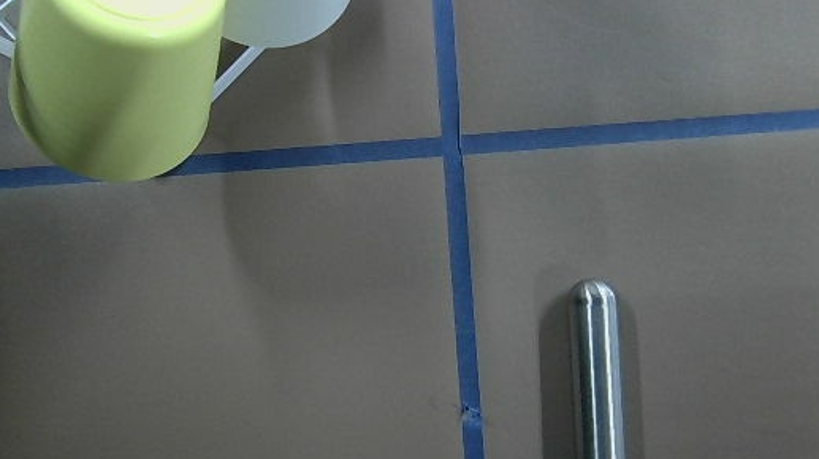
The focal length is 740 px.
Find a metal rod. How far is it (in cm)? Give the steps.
Location: (594, 301)
Endpoints: (583, 451), (623, 448)
Size in pixels = sqrt((623 - 583)**2 + (451 - 448)**2) = 40 px
Actual size ~ 1.8 cm
Distance from the camera = focal length * actual size / size in pixels = 740 * 1.8 / 40 = 33.3 cm
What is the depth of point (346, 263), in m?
0.37
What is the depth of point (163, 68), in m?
0.23
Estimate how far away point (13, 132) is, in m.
0.37
